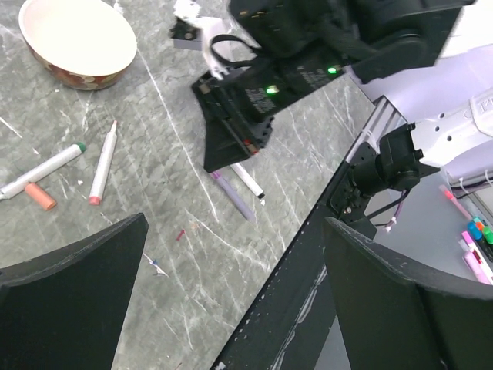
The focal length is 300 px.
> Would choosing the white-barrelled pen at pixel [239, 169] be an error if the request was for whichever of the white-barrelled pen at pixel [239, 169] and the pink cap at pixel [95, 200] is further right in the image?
no
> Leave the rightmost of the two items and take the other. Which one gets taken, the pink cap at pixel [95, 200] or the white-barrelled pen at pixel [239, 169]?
the pink cap
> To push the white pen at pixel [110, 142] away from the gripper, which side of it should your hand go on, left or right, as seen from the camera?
right
